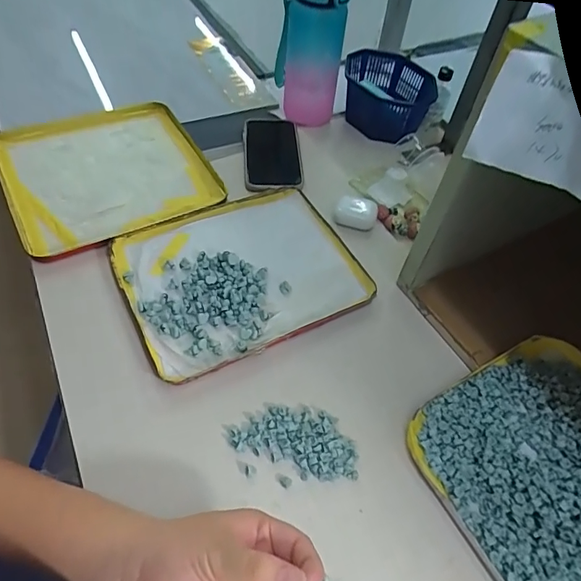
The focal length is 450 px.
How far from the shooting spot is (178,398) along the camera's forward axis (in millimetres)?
408

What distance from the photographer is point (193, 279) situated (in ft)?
1.598

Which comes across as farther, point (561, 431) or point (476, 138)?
point (561, 431)

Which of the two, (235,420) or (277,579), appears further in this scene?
(235,420)

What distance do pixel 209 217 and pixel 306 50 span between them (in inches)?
12.13

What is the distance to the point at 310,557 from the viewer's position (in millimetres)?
274

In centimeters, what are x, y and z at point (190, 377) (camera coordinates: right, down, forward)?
(-9.3, 8.1, 41.7)

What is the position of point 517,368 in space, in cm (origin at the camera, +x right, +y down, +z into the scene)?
(21.8, 7.5, 43.3)

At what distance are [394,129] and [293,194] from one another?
0.712ft

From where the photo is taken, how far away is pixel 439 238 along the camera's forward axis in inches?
17.31

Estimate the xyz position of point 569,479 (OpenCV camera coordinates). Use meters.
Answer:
(0.231, 0.156, 0.372)

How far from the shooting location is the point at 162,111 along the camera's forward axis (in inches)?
27.39

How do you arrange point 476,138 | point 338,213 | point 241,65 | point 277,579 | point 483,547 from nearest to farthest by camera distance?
point 277,579 → point 476,138 → point 483,547 → point 338,213 → point 241,65

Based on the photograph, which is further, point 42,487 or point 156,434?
point 156,434

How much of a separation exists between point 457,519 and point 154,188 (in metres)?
0.511

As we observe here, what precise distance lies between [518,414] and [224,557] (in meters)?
0.292

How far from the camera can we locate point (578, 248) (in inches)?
24.10

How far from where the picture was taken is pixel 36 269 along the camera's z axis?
19.57 inches

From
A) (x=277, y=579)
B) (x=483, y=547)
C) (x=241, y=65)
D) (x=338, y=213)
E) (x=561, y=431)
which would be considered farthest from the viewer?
(x=241, y=65)

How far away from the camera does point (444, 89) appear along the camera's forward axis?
2.269 ft

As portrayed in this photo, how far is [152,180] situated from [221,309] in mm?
245

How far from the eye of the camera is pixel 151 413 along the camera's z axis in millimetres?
397

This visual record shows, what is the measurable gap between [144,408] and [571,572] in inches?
14.21
